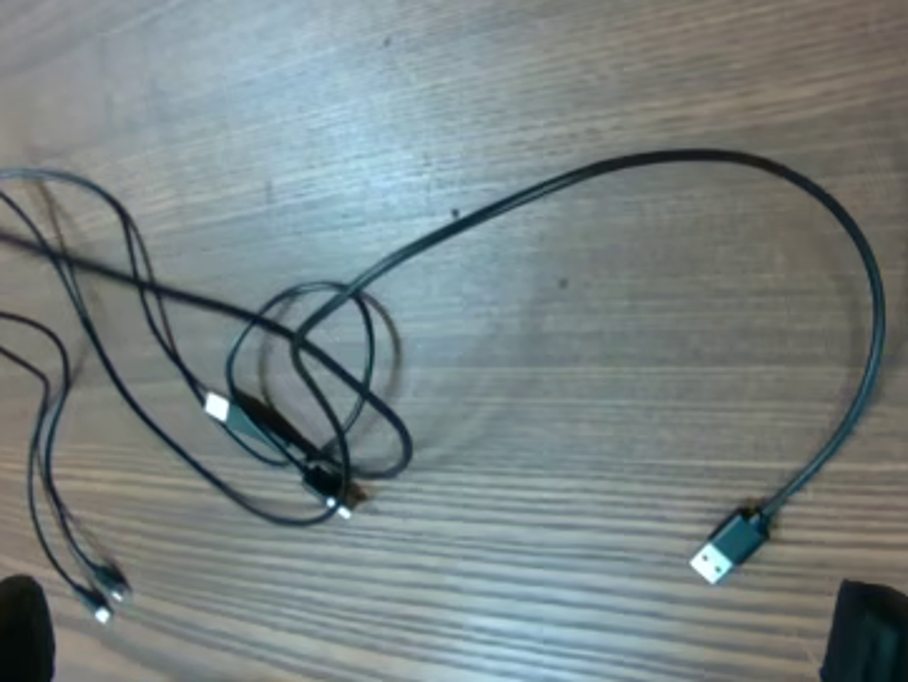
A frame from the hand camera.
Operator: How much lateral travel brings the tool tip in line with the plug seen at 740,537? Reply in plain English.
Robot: 10.3 centimeters to the right, approximately.
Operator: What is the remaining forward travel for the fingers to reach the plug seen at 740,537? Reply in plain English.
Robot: It's 16.6 centimeters.
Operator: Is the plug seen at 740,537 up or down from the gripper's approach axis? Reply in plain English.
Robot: Go down.
